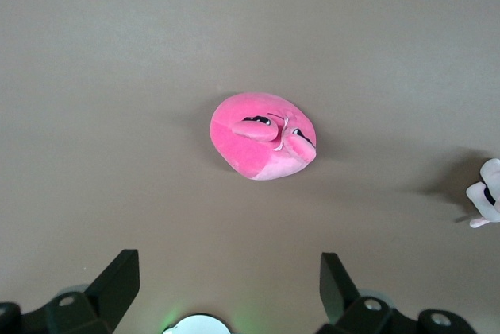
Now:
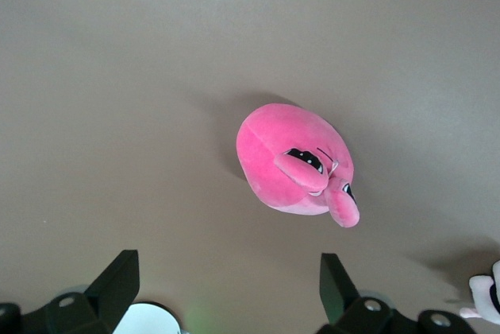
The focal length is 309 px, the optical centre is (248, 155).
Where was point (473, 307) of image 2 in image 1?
[480, 216]
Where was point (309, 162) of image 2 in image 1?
[257, 121]
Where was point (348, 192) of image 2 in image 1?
[298, 134]
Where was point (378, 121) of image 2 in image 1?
[321, 82]
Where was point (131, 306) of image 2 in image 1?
[179, 322]
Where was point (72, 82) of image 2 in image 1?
[74, 140]
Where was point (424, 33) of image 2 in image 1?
[326, 2]
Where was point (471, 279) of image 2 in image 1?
[467, 191]
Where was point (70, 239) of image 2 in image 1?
hidden
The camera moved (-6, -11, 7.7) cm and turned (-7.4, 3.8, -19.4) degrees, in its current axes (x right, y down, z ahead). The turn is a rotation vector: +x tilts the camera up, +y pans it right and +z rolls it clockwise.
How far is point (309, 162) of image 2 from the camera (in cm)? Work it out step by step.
In image 1: (257, 121)
Lens distortion: small
Without the rotation = (257, 121) rotated by (7.4, -3.8, 19.4) degrees = (255, 82)
Shift in y = 82 - 162 = -80 px
Pixels from centre = 82 - 155 = -73 px
Depth = (focal length * move down - pixels from centre * move ahead) / shift = (309 * (-11) - (-73) * 7.7) / (-80) = (-3399 - (-562.1)) / (-80) = -2836.9 / (-80) = 35.5 cm
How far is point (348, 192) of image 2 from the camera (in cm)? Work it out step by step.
In image 1: (298, 134)
Lens distortion: small
Without the rotation = (298, 134) rotated by (7.4, -3.8, 19.4) degrees = (289, 109)
Shift in y = 109 - 192 = -83 px
Pixels from centre = 109 - 155 = -46 px
Depth = (focal length * move down - pixels from centre * move ahead) / shift = (309 * (-11) - (-46) * 7.7) / (-83) = (-3399 - (-354.2)) / (-83) = -3044.8 / (-83) = 36.7 cm
